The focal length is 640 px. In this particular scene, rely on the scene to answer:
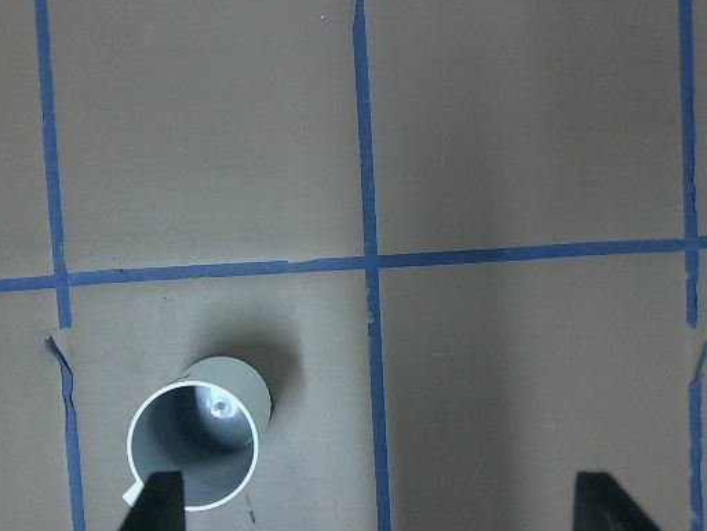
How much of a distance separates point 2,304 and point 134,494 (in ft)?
0.634

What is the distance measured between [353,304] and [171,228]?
0.151 m

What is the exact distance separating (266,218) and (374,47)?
0.152 meters

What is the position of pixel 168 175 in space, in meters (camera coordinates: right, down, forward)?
(-0.141, -0.069, 0.483)

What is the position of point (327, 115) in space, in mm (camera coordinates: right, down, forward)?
(-20, -114, 482)

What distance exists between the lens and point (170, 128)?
0.481 m

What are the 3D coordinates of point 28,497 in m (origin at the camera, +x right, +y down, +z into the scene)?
(-0.257, 0.183, 0.496)

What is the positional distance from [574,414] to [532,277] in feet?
0.360

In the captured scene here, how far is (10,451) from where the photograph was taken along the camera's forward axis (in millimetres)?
494

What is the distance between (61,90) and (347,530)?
0.405m

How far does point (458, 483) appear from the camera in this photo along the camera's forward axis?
50.0 centimetres

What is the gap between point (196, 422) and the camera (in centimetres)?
49.3

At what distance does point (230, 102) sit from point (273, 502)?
311 millimetres

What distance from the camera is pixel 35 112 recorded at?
47.8cm

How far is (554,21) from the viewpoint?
0.480m

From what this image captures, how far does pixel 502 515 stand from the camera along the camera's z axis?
502 mm

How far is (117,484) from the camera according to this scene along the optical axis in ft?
1.632

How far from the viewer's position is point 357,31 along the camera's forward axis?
18.84 inches
